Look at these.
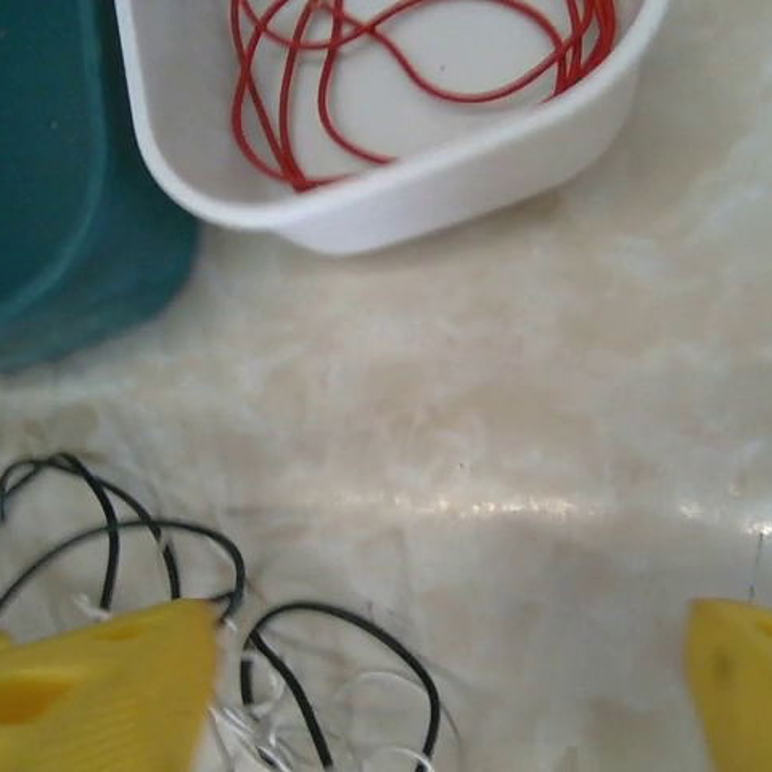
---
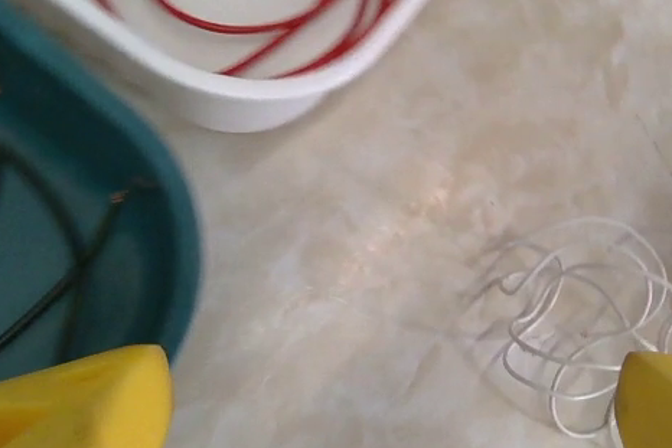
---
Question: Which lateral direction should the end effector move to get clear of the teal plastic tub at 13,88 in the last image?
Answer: right

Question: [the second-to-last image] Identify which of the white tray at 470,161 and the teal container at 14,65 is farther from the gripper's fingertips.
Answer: the teal container

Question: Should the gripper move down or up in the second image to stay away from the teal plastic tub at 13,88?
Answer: down

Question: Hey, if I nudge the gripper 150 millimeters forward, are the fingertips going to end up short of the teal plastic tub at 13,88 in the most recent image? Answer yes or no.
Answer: no

